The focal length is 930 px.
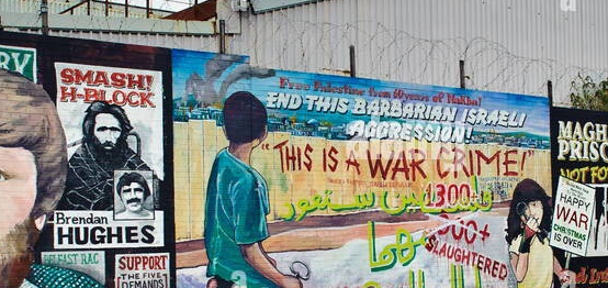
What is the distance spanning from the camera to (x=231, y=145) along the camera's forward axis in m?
14.9

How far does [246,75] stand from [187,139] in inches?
56.5

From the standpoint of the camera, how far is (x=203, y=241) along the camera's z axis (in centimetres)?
1446

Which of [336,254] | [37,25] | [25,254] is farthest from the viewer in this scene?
[37,25]

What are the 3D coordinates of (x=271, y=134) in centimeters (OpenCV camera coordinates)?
(-51, -15, 1523)

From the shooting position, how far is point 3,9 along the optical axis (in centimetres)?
3073

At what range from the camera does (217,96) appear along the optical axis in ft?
48.6

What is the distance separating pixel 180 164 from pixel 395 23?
1080cm

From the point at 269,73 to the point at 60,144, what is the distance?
11.6 feet

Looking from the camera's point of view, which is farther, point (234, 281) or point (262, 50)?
point (262, 50)

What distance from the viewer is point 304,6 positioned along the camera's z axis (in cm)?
2227

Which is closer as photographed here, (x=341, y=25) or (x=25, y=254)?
(x=25, y=254)

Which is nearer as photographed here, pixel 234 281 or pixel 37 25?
pixel 234 281

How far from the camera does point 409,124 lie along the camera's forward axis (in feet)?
54.9

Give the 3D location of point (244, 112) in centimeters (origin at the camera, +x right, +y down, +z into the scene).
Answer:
(-93, -49, 1500)

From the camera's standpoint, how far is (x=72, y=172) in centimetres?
1352

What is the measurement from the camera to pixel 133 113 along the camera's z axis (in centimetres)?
1408

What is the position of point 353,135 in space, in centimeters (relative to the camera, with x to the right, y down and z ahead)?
(87, -14, 1609)

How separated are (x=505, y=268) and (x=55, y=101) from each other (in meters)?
8.91

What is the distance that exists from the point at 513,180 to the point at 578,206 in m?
1.90

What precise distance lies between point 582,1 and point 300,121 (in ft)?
52.2

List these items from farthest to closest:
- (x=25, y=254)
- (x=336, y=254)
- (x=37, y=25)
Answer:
(x=37, y=25) → (x=336, y=254) → (x=25, y=254)

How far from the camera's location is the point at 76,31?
19439 mm
